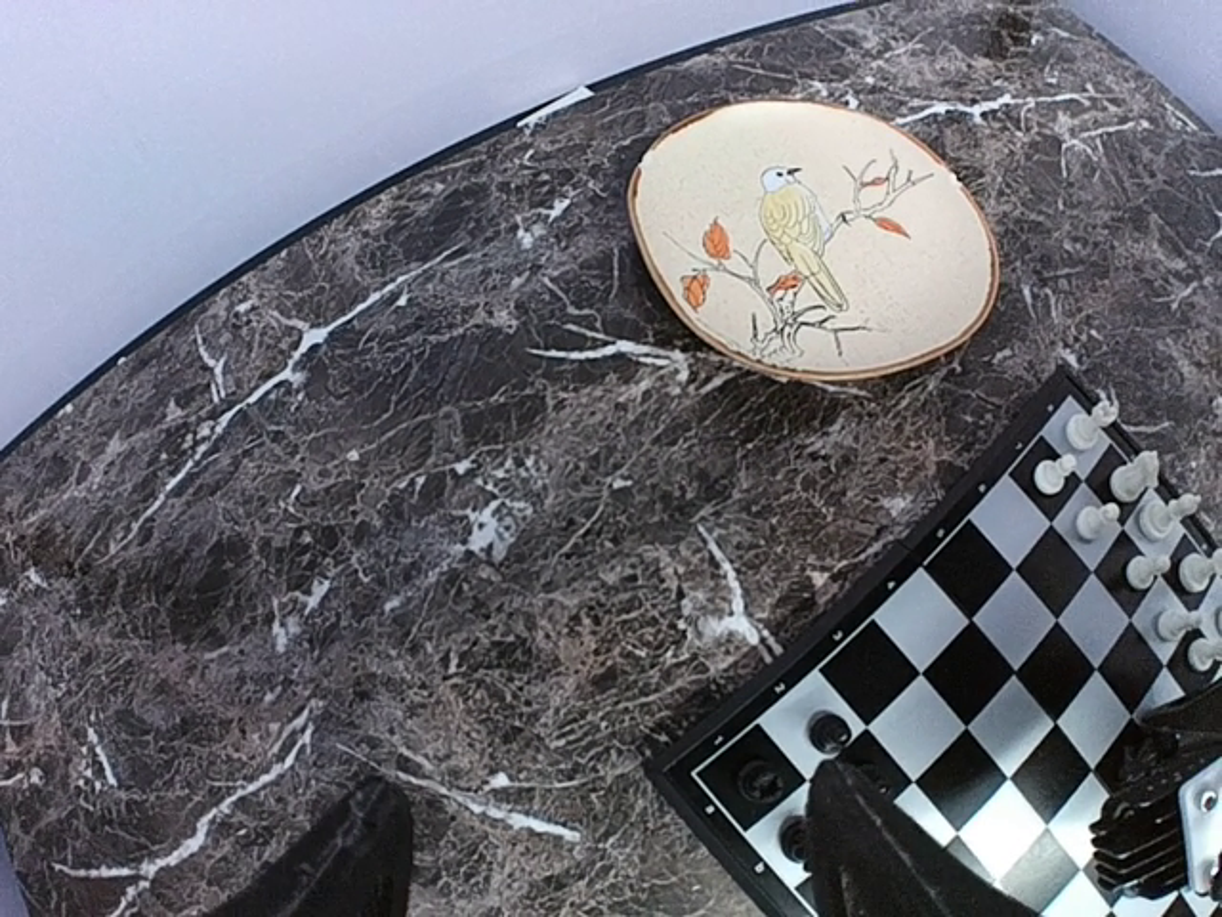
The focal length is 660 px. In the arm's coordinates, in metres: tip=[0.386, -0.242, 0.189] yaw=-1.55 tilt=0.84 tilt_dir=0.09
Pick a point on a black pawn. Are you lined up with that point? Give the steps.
Black pawn: at (829, 734)
Where the gripper would land if it went straight down: (642, 762)
Offset right in the picture ≈ 0.074 m
Offset up in the picture ≈ 0.006 m
Picture right, in the arm's axes = (cos(yaw), sin(yaw)) = (cos(-1.55), sin(-1.55)) = (0.021, -1.000)
Picture up, in the arm's axes = (-sin(yaw), cos(yaw)) = (1.000, 0.021)
Move = offset right * picture right + offset up * picture up = 0.074 * (0.021, -1.000) + 0.006 * (1.000, 0.021) = (0.008, -0.074) m
New position = tip + move = (0.386, -0.242) + (0.008, -0.074) = (0.394, -0.316) m
Length of the move = sqrt(0.008^2 + (-0.074)^2) = 0.074 m
Lined up (within 0.02 m)? 0.074 >= 0.02, so no
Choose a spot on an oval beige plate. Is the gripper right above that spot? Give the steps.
Oval beige plate: at (808, 237)
Where the gripper would land if it went straight down: (642, 762)
Offset right in the picture ≈ 0.101 m
Offset up in the picture ≈ 0.250 m
Picture right, in the arm's axes = (cos(yaw), sin(yaw)) = (cos(-1.55), sin(-1.55)) = (0.021, -1.000)
Picture up, in the arm's axes = (-sin(yaw), cos(yaw)) = (1.000, 0.021)
Move = offset right * picture right + offset up * picture up = 0.101 * (0.021, -1.000) + 0.250 * (1.000, 0.021) = (0.252, -0.096) m
New position = tip + move = (0.386, -0.242) + (0.252, -0.096) = (0.638, -0.338) m
Length of the move = sqrt(0.252^2 + (-0.096)^2) = 0.270 m
Lined up (within 0.02 m)? 0.270 >= 0.02, so no
